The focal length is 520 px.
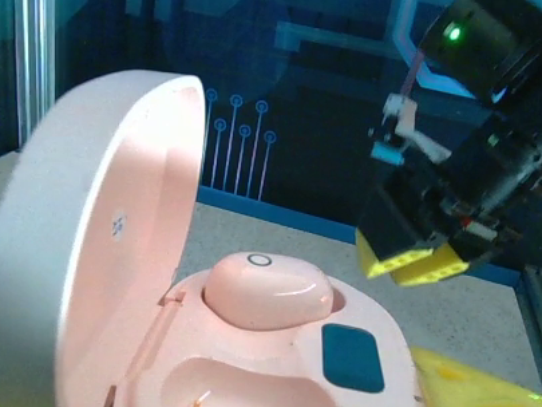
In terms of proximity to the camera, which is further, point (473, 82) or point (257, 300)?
point (473, 82)

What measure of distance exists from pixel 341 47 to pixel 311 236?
0.238 meters

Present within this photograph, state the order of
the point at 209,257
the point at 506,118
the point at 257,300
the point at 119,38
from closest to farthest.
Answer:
the point at 257,300 → the point at 506,118 → the point at 209,257 → the point at 119,38

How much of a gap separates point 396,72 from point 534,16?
315mm

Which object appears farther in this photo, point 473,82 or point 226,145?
point 226,145

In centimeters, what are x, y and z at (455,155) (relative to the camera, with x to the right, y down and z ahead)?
(12.9, -3.3, 36.5)

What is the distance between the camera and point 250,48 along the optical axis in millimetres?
671

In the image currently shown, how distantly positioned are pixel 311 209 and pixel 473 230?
0.382m

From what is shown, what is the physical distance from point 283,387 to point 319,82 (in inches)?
24.23

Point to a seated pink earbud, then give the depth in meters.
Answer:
(266,287), 0.092 meters

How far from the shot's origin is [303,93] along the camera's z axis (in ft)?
2.212

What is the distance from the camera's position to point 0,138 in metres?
0.749

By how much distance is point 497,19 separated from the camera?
1.085ft

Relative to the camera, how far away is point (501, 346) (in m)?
0.518

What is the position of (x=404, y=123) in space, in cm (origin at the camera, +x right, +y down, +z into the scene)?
(10.5, -6.3, 40.9)

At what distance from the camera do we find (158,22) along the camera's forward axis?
0.691 m

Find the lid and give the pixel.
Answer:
[87, 271]

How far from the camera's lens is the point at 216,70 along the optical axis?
695 millimetres

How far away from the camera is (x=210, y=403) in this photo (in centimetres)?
7.9
